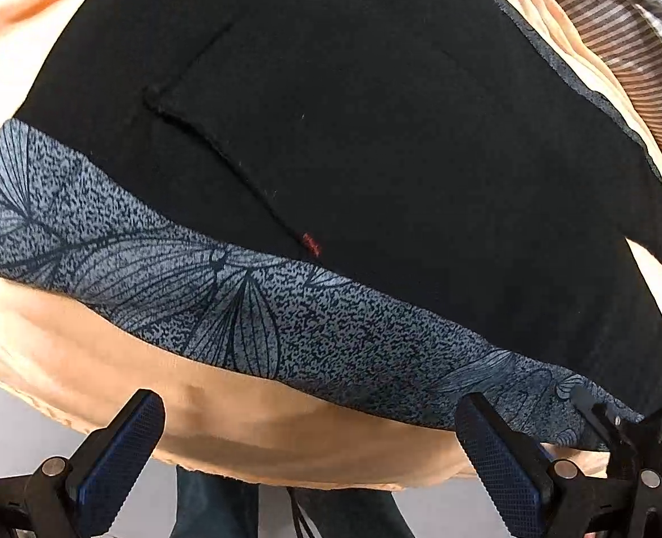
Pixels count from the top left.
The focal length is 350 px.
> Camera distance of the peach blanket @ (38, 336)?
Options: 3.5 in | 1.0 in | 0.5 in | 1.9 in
3.5 in
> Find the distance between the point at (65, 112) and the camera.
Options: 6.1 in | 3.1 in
3.1 in
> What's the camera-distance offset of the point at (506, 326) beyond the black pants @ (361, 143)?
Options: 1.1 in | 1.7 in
1.1 in
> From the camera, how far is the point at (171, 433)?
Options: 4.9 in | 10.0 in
4.9 in
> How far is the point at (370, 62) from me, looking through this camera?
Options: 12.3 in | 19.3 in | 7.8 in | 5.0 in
5.0 in
